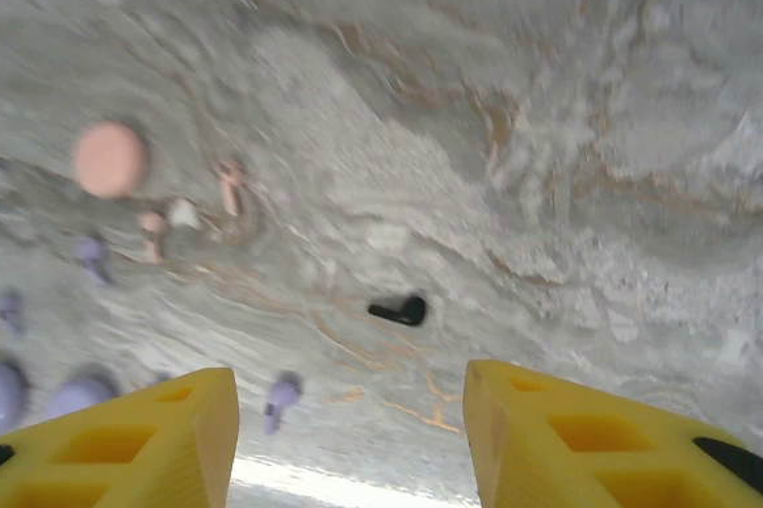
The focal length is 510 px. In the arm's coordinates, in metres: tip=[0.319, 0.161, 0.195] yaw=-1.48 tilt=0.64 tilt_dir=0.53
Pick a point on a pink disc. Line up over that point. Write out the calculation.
Pink disc: pixel (108, 156)
Where the gripper would land: (456, 302)
Error right in the image ~ -0.213 m
Error up in the image ~ 0.092 m
Image right, in the arm's axes = (cos(yaw), sin(yaw)) = (cos(-1.48), sin(-1.48)) = (0.091, -0.996)
Image up, in the arm's axes = (-sin(yaw), cos(yaw)) = (0.996, 0.091)
Move = error right * image right + error up * image up = -0.213 * (0.091, -0.996) + 0.092 * (0.996, 0.091) = (0.072, 0.221) m
Goal = tip + move = (0.319, 0.161) + (0.072, 0.221) = (0.391, 0.382) m
Distance to move = sqrt(0.072**2 + 0.221**2) = 0.232 m
Already lined up (within 0.02 m)? 0.232 >= 0.02, so no
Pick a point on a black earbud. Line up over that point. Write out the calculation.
Black earbud: pixel (399, 314)
Where the gripper would land: (456, 302)
Error right in the image ~ -0.030 m
Error up in the image ~ -0.005 m
Image right, in the arm's axes = (cos(yaw), sin(yaw)) = (cos(-1.48), sin(-1.48)) = (0.091, -0.996)
Image up, in the arm's axes = (-sin(yaw), cos(yaw)) = (0.996, 0.091)
Move = error right * image right + error up * image up = -0.030 * (0.091, -0.996) + (-0.005) * (0.996, 0.091) = (-0.008, 0.029) m
Goal = tip + move = (0.319, 0.161) + (-0.008, 0.029) = (0.311, 0.190) m
Distance to move = sqrt((-0.008)**2 + 0.029**2) = 0.030 m
Already lined up (within 0.02 m)? 0.030 >= 0.02, so no
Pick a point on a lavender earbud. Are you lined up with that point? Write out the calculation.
Lavender earbud: pixel (280, 394)
Where the gripper would land: (456, 302)
Error right in the image ~ -0.098 m
Error up in the image ~ -0.050 m
Image right, in the arm's axes = (cos(yaw), sin(yaw)) = (cos(-1.48), sin(-1.48)) = (0.091, -0.996)
Image up, in the arm's axes = (-sin(yaw), cos(yaw)) = (0.996, 0.091)
Move = error right * image right + error up * image up = -0.098 * (0.091, -0.996) + (-0.050) * (0.996, 0.091) = (-0.059, 0.093) m
Goal = tip + move = (0.319, 0.161) + (-0.059, 0.093) = (0.260, 0.254) m
Distance to move = sqrt((-0.059)**2 + 0.093**2) = 0.110 m
Lined up (within 0.02 m)? 0.110 >= 0.02, so no
